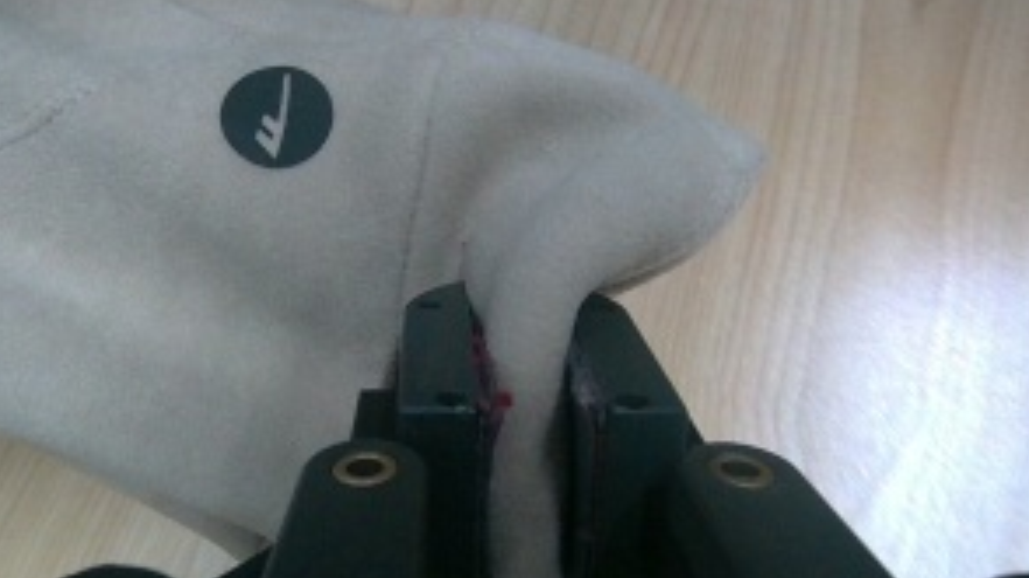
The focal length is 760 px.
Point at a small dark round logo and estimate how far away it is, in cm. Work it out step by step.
Pixel: (274, 106)
Edges: (222, 117), (330, 117)
Apparent size = 330 - 222 = 108 px
True size ≈ 1.8 cm
Depth = focal length × true size / apparent size = 760 × 1.8 / 108 = 12.7 cm
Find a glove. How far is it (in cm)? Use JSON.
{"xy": [99, 173], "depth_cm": 11.9}
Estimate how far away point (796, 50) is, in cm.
18.1
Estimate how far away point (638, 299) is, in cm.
16.9
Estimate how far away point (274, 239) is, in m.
0.11
